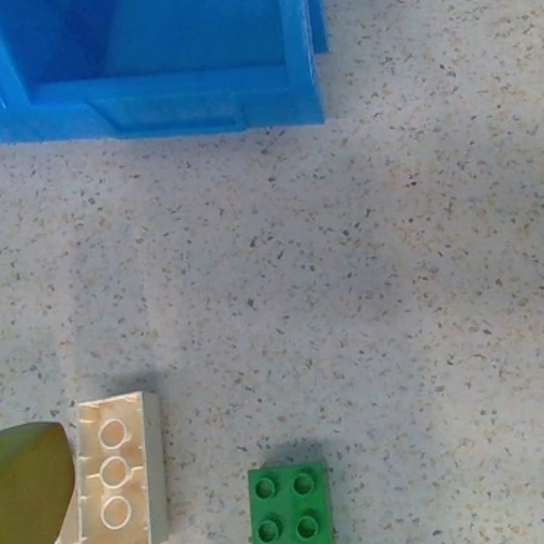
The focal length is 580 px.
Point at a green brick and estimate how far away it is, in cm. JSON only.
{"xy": [291, 524], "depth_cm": 23.0}
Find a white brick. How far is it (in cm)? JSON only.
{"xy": [118, 474], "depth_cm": 24.7}
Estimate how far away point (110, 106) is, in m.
0.280
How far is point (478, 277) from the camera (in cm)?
27.4
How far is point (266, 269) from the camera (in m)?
0.291
